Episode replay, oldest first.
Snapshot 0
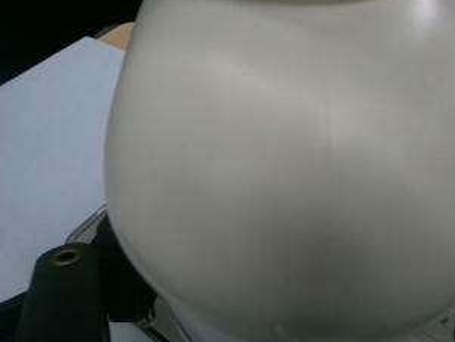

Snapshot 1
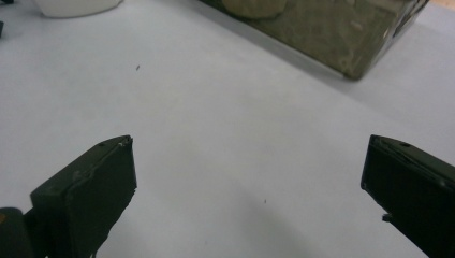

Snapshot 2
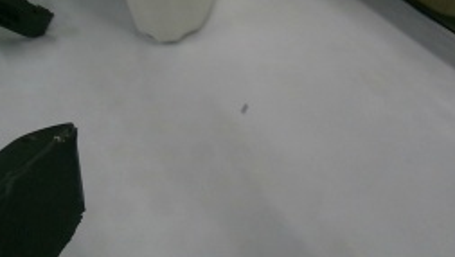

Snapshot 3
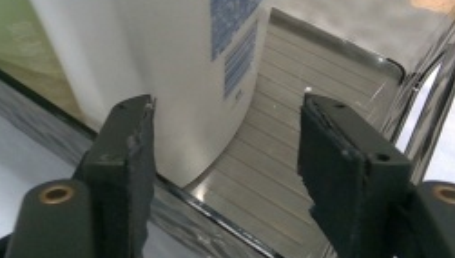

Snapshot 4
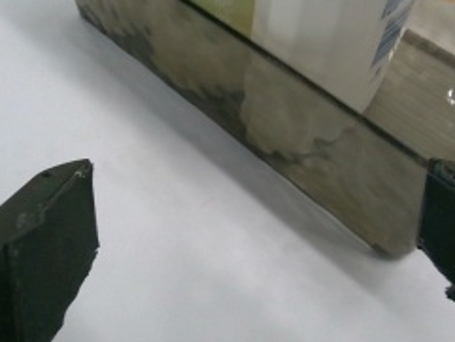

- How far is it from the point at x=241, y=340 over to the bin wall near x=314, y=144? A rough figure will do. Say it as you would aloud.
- Nine centimetres.
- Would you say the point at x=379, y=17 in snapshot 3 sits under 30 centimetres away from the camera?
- Yep.
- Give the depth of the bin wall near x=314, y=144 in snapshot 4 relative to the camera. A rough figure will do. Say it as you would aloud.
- Eighteen centimetres.
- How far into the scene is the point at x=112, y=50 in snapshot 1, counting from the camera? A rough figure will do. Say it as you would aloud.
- Twenty-five centimetres.
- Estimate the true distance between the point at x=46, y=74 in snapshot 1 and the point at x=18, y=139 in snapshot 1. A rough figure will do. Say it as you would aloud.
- Eight centimetres.
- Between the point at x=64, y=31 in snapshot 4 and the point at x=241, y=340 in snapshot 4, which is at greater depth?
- The point at x=64, y=31 in snapshot 4.
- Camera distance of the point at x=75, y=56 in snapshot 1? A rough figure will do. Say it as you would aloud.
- Twenty-five centimetres.
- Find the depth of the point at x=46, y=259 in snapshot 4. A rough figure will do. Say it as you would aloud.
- Seven centimetres.
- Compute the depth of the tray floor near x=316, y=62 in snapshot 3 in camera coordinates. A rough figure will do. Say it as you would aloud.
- Twenty-three centimetres.
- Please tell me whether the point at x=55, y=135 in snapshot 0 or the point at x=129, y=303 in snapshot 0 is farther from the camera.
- The point at x=55, y=135 in snapshot 0.
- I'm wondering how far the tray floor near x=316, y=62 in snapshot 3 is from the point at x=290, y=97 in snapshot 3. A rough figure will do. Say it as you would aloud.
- Three centimetres.
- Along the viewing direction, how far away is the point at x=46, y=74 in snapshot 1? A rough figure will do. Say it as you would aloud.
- Twenty-three centimetres.
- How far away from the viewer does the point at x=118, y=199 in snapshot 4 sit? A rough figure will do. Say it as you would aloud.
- Twenty-one centimetres.
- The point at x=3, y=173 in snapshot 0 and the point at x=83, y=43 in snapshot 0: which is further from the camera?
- The point at x=83, y=43 in snapshot 0.
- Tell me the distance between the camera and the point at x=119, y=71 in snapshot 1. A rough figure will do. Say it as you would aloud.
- Twenty-three centimetres.
